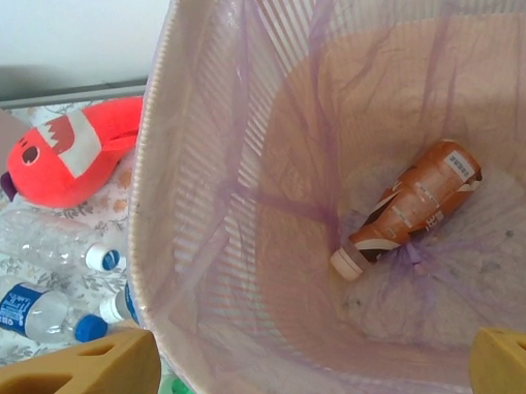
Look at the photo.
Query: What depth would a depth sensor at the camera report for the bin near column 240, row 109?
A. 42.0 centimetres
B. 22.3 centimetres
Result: B.
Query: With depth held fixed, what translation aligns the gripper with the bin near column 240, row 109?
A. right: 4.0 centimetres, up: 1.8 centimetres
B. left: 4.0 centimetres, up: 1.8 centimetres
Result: B.
